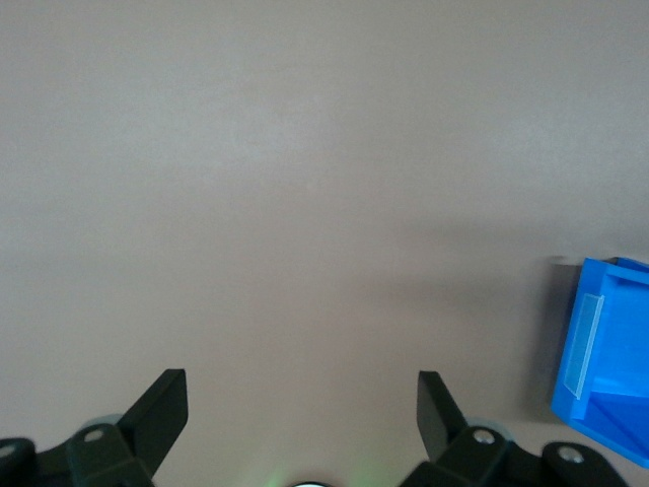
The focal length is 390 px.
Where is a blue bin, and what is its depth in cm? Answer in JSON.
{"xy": [600, 398], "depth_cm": 61.9}
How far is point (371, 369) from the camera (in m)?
0.647
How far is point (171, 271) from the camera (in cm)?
64.2
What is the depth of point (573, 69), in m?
0.545
